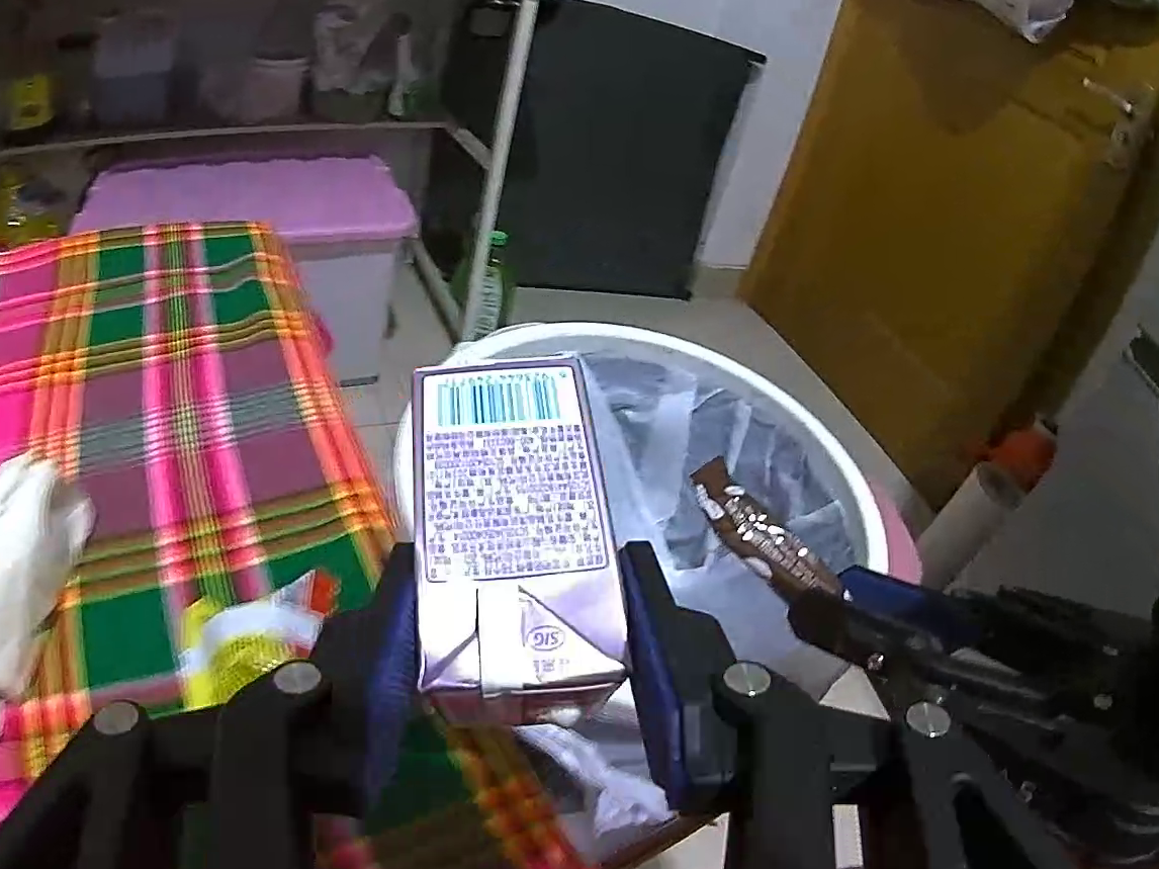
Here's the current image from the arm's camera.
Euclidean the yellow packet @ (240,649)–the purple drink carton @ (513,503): 105 mm
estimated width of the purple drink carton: 36 mm
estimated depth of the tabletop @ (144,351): 286 mm
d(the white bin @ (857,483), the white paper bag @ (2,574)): 384 mm
